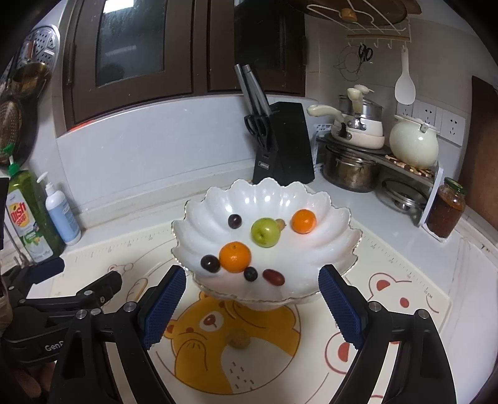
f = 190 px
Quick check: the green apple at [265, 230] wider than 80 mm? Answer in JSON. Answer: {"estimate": false}
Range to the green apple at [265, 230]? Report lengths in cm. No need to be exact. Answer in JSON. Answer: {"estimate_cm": 30}
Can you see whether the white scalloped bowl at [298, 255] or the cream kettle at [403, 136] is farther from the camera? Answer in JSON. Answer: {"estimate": "cream kettle"}
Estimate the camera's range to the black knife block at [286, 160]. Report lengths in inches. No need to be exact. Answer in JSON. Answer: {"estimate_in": 18}
